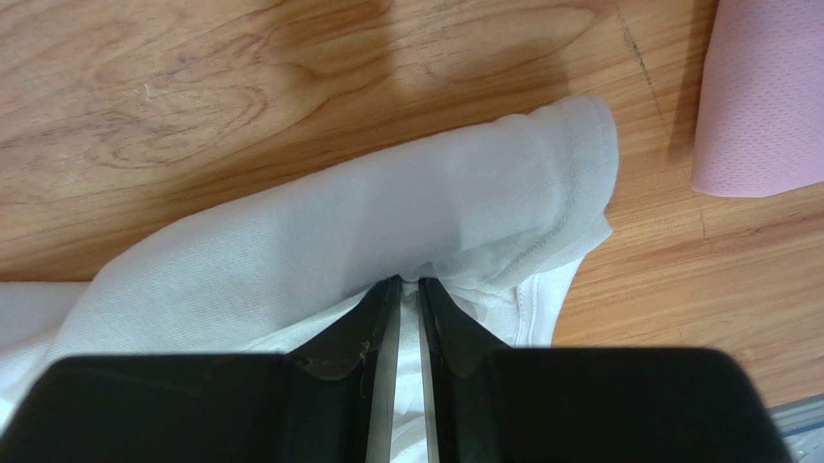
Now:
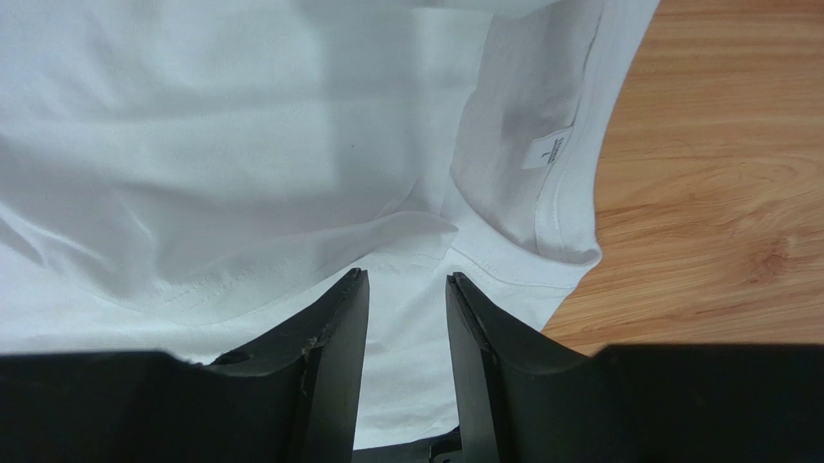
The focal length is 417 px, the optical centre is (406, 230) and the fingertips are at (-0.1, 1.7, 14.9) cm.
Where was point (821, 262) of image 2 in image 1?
[781, 356]
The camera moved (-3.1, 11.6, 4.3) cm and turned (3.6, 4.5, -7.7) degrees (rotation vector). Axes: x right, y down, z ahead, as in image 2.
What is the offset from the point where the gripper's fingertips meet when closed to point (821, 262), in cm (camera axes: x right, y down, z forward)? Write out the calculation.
Same point in image 1: (781, 356)
Lens distortion: small
With the camera's turn undone = (781, 356) rotated by (-3.6, -4.5, 7.7) degrees = (713, 422)
Parallax in y = 422 − 262 = 160 px
Pixels from centre = 422 − 230 = 192 px
Depth = (focal length × move down − pixels from centre × move ahead) / parallax = (417 × 11.6 − 192 × 4.3) / 160 = (4837.2 − 825.6) / 160 = 4011.6 / 160 = 25.1 cm
Right of the camera ≈ 25.3 cm
Down from the camera ≈ 2.0 cm
From the fingertips = (right, down, depth) − fingertips = (25.3, 2.0, 25.1) − (-0.1, 1.7, 14.9) = (25.4, 0.3, 10.2) cm
Between the fingers? no
